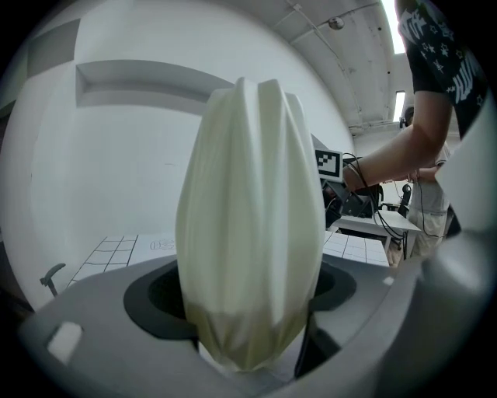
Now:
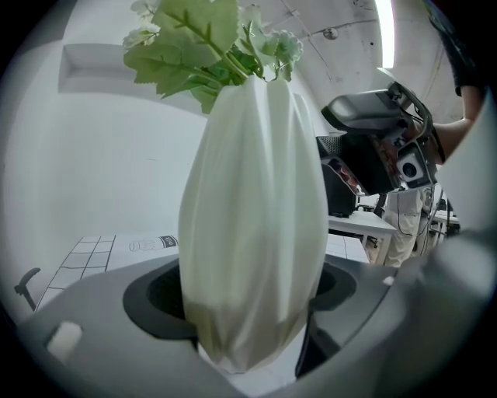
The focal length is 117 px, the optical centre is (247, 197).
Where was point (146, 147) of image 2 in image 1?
[165, 153]
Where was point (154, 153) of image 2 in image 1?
[173, 158]
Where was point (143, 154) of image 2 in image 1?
[162, 159]
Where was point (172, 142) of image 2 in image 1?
[190, 147]
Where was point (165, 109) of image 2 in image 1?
[181, 116]
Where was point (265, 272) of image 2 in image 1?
[259, 276]
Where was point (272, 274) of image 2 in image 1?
[265, 279]
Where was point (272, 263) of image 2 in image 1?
[265, 269]
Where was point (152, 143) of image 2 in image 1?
[171, 149]
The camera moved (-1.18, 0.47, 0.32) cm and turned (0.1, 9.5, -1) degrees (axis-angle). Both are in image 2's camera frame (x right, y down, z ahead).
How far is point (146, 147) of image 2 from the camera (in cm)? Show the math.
Match in image 1: (165, 153)
Lens distortion: too large to triangulate
Estimated depth ~ 38.8 cm
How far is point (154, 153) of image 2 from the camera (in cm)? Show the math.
Match in image 1: (173, 158)
Lens distortion: too large to triangulate
Estimated depth ~ 41.6 cm
